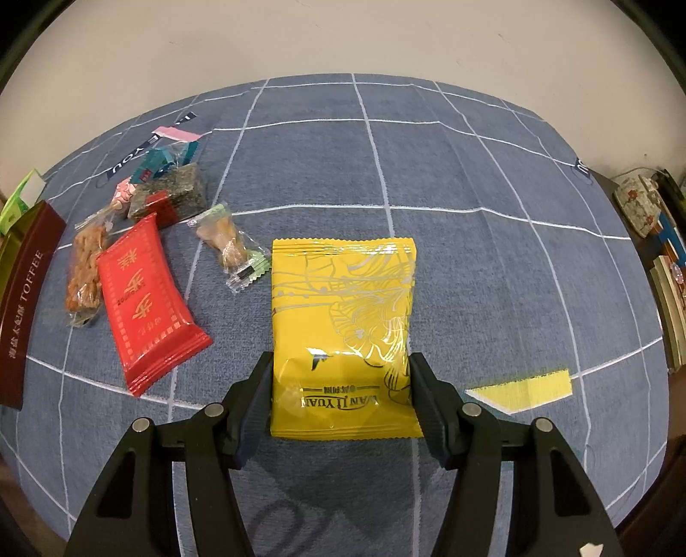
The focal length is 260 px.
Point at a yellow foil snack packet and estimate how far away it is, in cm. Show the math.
Location: (341, 296)
Edge pixels: (274, 339), (407, 338)
Apparent size = sqrt((407 - 274)^2 + (339 - 338)^2) = 133 px
Physical size ≈ 5.7 cm
Depth = focal length * physical size / apparent size = 260 * 5.7 / 133 = 11.1 cm
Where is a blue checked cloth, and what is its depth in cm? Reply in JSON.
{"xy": [532, 281], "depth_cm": 14.6}
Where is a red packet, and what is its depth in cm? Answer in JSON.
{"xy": [155, 333], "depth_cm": 11.6}
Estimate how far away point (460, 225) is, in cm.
16.4
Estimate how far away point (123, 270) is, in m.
0.126
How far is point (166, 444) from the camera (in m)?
0.058
